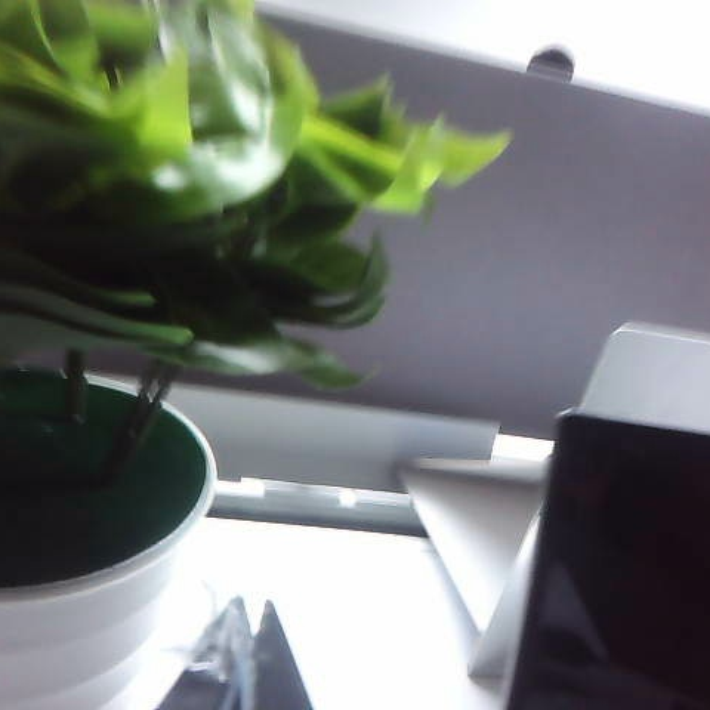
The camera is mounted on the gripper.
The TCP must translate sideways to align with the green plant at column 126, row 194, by 41 mm to the left.
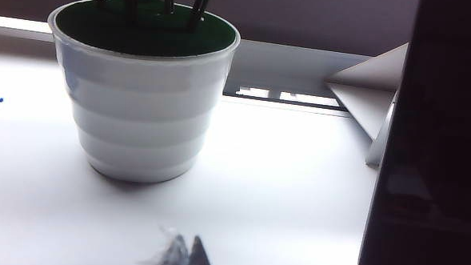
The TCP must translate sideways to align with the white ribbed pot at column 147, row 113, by 50 mm to the left.
